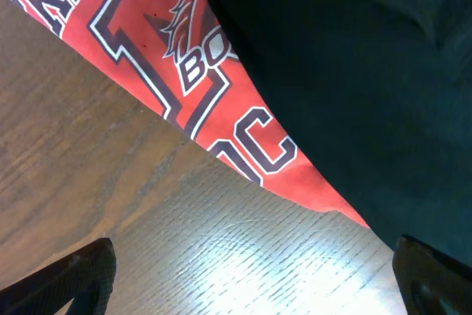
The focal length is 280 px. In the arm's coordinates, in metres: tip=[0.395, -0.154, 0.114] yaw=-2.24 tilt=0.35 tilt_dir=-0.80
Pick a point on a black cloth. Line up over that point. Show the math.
Black cloth: at (392, 79)
Spot straight below the gripper: (245, 188)
Gap right in the picture: about 0.104 m
Gap up in the picture: about 0.081 m
Picture right, in the arm's axes = (cos(yaw), sin(yaw)) = (cos(-2.24), sin(-2.24)) = (-0.620, -0.784)
Picture up, in the arm's axes = (-sin(yaw), cos(yaw)) = (0.784, -0.620)
Move = gap right * picture right + gap up * picture up = 0.104 * (-0.620, -0.784) + 0.081 * (0.784, -0.620) = (-0.001, -0.132) m
New position = tip + move = (0.395, -0.154) + (-0.001, -0.132) = (0.394, -0.286) m
Length of the move = sqrt((-0.001)^2 + (-0.132)^2) = 0.132 m
Lined up already (within 0.02 m)? 0.132 >= 0.02, so no
